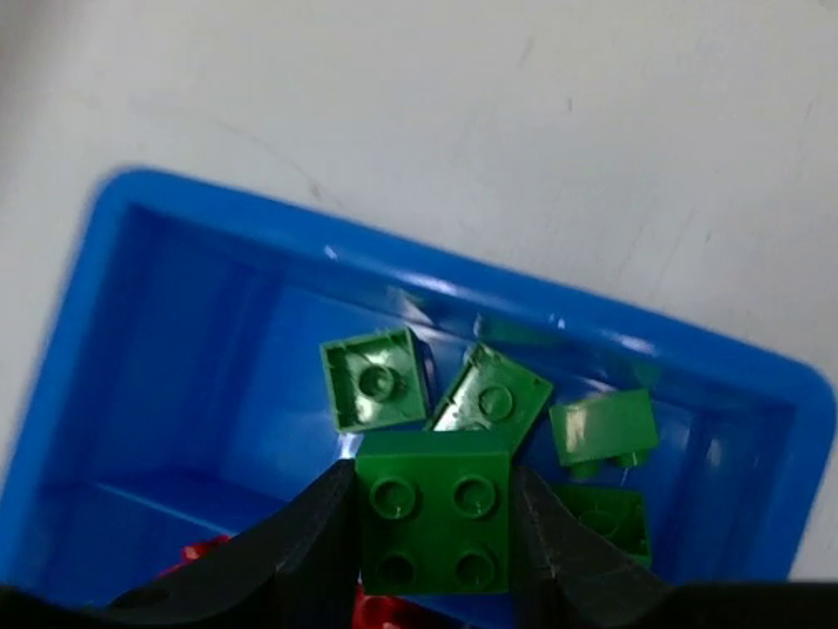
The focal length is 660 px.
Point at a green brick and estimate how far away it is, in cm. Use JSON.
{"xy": [433, 490], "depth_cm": 13.5}
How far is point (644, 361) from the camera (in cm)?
16.3
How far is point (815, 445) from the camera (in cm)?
15.4
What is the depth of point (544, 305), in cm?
16.3
